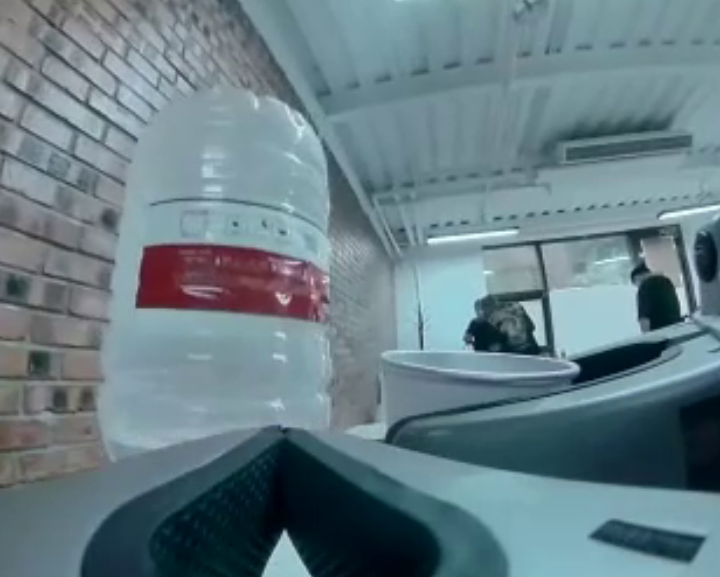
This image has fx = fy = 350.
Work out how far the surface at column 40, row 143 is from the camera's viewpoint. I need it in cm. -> Estimated at 42 centimetres.
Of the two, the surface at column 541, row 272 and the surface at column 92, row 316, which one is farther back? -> The surface at column 541, row 272 is farther.
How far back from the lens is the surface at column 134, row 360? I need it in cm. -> Somewhere near 25 centimetres.
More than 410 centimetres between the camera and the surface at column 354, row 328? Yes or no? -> no
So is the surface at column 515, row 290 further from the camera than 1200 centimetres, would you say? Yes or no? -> no
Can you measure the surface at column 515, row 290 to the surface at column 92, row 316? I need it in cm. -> It's about 534 centimetres.
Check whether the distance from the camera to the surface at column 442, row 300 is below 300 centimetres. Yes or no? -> no
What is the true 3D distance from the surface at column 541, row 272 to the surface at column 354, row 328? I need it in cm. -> They're about 369 centimetres apart.
